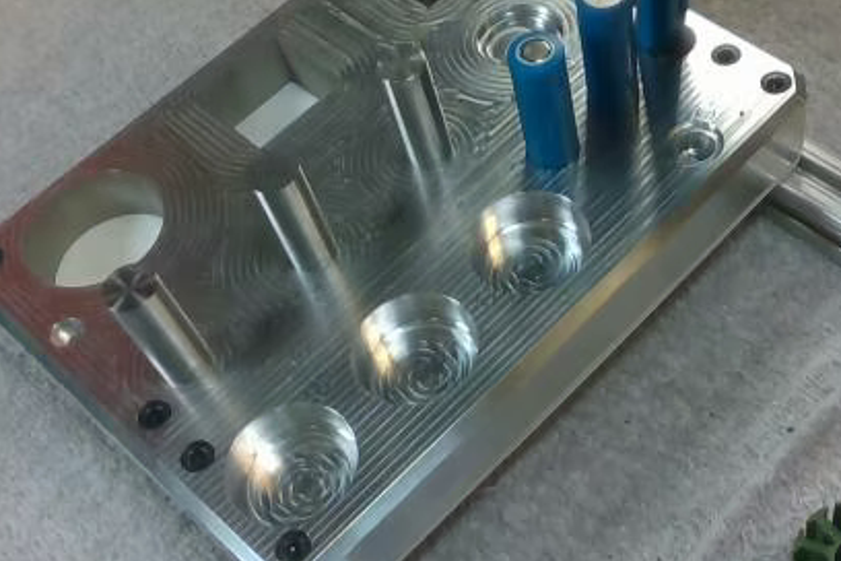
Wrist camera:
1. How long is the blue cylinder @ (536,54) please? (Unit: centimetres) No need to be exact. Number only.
5
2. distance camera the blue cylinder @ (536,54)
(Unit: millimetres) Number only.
375
